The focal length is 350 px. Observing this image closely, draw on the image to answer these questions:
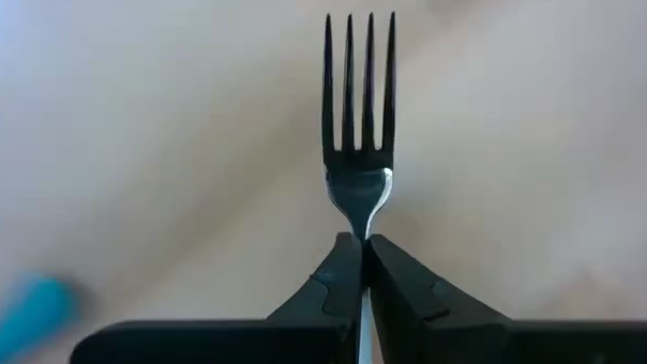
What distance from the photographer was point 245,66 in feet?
0.399

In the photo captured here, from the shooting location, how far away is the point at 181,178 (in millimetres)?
122

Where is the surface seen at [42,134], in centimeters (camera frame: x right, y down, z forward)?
(-9.8, -1.7, 12.3)

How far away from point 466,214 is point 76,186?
138 millimetres

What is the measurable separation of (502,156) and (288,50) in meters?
0.084

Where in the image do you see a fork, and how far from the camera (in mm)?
(359,184), 105 mm

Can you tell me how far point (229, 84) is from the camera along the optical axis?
0.122 meters

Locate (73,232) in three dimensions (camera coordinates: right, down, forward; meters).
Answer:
(-0.088, 0.018, 0.123)

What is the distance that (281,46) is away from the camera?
0.398ft

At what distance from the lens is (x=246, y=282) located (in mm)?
122

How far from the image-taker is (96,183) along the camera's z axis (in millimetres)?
123

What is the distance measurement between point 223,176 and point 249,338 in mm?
93

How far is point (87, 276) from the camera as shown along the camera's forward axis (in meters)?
0.123

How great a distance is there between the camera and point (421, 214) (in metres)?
0.121
